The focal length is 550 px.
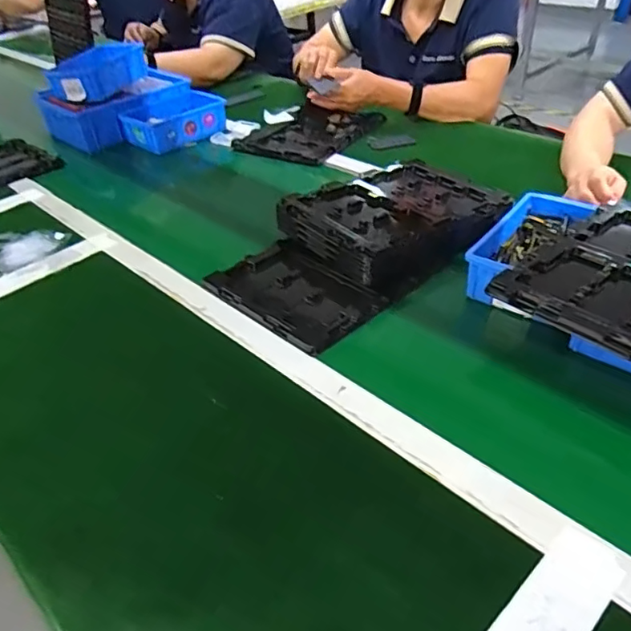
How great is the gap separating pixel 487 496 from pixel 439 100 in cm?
95.0

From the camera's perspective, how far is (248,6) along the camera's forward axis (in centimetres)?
154.0

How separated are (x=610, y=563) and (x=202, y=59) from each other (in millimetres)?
1428

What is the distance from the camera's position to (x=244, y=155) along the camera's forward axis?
1.163m

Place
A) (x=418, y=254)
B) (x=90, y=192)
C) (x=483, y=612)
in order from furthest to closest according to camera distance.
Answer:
(x=90, y=192) > (x=418, y=254) > (x=483, y=612)

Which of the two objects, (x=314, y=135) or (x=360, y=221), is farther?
(x=314, y=135)

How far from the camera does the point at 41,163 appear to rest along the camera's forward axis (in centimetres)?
115.7

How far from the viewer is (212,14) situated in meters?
1.532

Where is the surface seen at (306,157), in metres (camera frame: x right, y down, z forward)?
(-0.018, -0.312, 1.124)

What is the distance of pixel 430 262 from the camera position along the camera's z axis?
746 millimetres

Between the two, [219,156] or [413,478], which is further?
[219,156]

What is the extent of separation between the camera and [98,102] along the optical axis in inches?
47.93

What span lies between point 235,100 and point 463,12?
0.566 meters

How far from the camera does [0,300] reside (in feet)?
2.604

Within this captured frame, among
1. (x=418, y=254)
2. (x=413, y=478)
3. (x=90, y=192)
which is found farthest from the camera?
(x=90, y=192)

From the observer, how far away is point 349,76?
1.161 meters

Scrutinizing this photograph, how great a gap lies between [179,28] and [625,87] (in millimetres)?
1370

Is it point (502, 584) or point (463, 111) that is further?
point (463, 111)

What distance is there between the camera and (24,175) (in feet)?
3.719

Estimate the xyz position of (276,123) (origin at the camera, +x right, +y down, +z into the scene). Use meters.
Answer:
(-0.087, -0.421, 1.248)

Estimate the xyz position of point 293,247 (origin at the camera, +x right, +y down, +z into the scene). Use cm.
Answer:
(-3.3, -9.9, 83.0)

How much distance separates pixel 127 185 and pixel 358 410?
871mm

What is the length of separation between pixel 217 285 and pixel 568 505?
1.937ft
